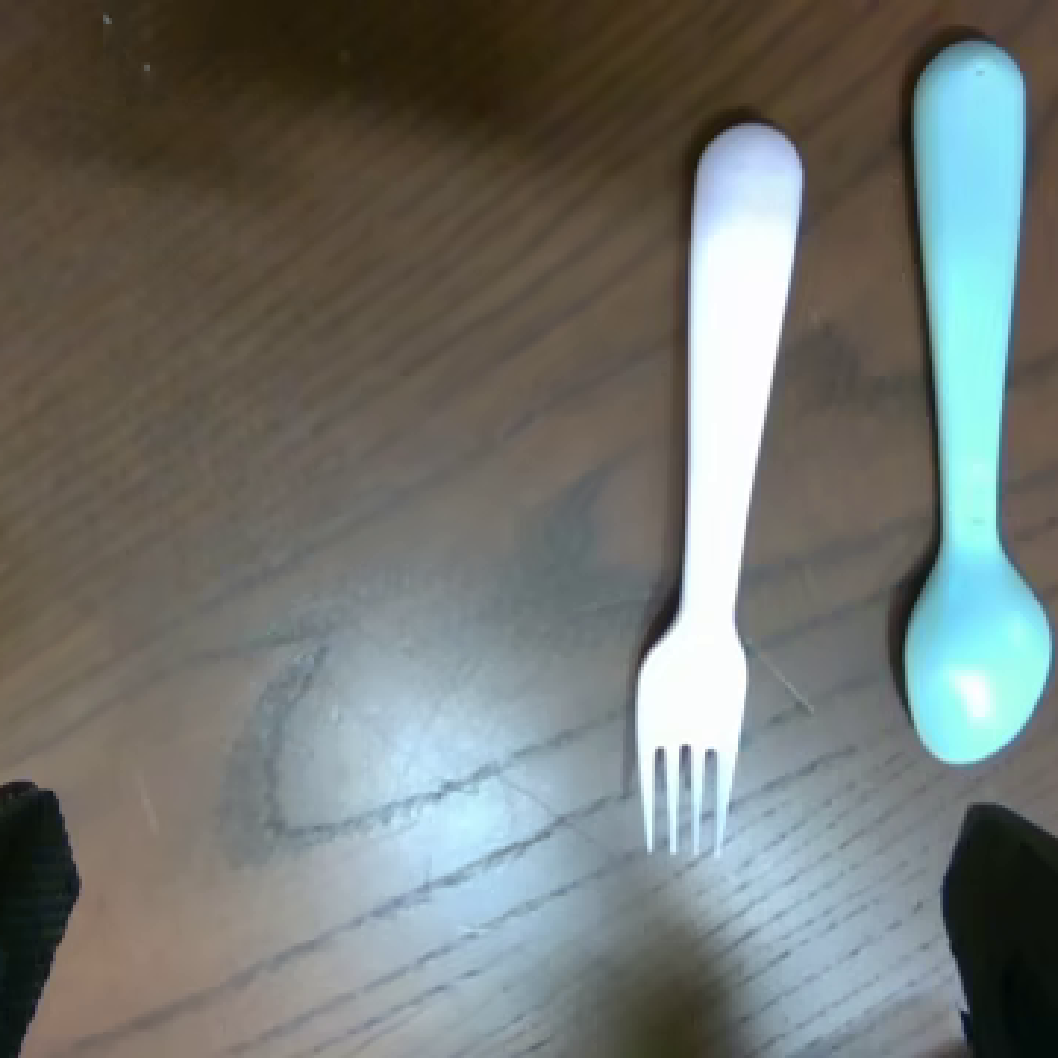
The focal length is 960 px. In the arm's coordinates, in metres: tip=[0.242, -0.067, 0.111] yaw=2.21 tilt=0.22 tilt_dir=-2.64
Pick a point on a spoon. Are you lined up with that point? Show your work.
Spoon: at (977, 627)
Going straight down, the gripper lands at: (478, 567)
Offset right in the picture ≈ 0.110 m
Offset up in the picture ≈ -0.011 m
Picture right, in the arm's axes = (cos(yaw), sin(yaw)) = (cos(2.21), sin(2.21)) = (-0.597, 0.803)
Picture up, in the arm's axes = (-sin(yaw), cos(yaw)) = (-0.803, -0.597)
Move = offset right * picture right + offset up * picture up = 0.110 * (-0.597, 0.803) + (-0.011) * (-0.803, -0.597) = (-0.057, 0.095) m
New position = tip + move = (0.242, -0.067) + (-0.057, 0.095) = (0.185, 0.028) m
Length of the move = sqrt((-0.057)^2 + 0.095^2) = 0.111 m
Lined up (within 0.02 m)? 0.111 >= 0.02, so no
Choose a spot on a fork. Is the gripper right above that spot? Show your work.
Fork: at (747, 186)
Going straight down, the gripper lands at: (478, 567)
Offset right in the picture ≈ 0.053 m
Offset up in the picture ≈ 0.081 m
Picture right, in the arm's axes = (cos(yaw), sin(yaw)) = (cos(2.21), sin(2.21)) = (-0.597, 0.803)
Picture up, in the arm's axes = (-sin(yaw), cos(yaw)) = (-0.803, -0.597)
Move = offset right * picture right + offset up * picture up = 0.053 * (-0.597, 0.803) + 0.081 * (-0.803, -0.597) = (-0.097, -0.006) m
New position = tip + move = (0.242, -0.067) + (-0.097, -0.006) = (0.145, -0.073) m
Length of the move = sqrt((-0.097)^2 + (-0.006)^2) = 0.097 m
Lined up (within 0.02 m)? 0.097 >= 0.02, so no
